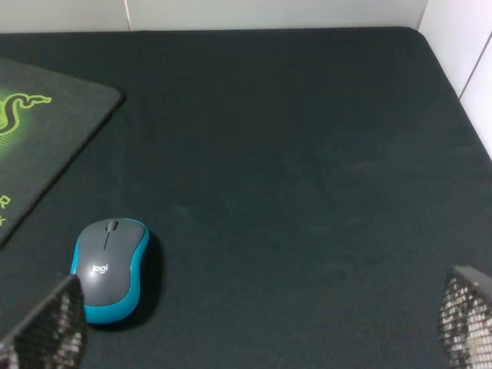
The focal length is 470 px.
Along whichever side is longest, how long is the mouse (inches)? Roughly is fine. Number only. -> 3
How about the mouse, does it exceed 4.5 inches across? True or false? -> False.
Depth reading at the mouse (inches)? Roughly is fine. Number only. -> 15
